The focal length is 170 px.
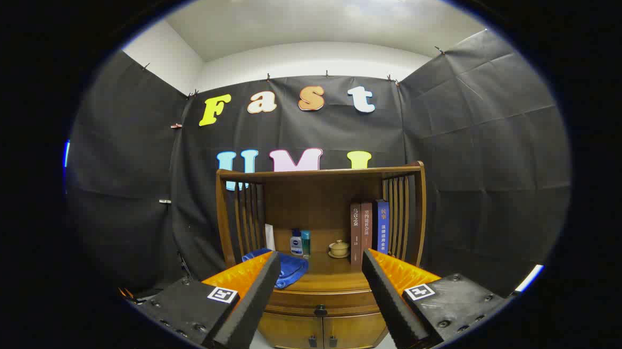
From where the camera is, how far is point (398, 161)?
1114 mm

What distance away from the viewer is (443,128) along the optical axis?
809 mm

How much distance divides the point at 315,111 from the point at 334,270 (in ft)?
3.785

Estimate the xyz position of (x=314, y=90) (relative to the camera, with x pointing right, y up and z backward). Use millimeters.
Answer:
(21, 787, -1271)

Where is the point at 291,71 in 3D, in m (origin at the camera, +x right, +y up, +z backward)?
(-0.204, 1.133, -1.385)

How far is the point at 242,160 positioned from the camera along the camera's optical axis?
44.33 inches

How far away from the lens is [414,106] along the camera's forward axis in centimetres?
107.9

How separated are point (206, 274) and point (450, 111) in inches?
87.03

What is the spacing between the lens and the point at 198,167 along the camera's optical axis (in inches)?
44.31

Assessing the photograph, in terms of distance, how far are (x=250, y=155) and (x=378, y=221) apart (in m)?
0.932

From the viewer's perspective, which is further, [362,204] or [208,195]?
[208,195]

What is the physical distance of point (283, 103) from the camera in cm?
123.0

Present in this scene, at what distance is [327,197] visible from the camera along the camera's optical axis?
2.419 ft

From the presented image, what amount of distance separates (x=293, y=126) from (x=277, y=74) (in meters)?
0.764

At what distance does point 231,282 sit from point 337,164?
1.057 m

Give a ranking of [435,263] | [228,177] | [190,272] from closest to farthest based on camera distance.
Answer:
[228,177], [435,263], [190,272]

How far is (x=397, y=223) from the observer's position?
551 millimetres

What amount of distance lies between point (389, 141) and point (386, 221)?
0.836 m

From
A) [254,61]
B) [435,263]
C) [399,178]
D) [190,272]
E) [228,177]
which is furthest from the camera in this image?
[254,61]

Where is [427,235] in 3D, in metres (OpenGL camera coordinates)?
(0.718, -0.429, -0.841)

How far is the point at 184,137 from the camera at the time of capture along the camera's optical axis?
1178mm

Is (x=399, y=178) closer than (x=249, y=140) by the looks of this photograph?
Yes

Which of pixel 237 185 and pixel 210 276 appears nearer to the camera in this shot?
pixel 237 185
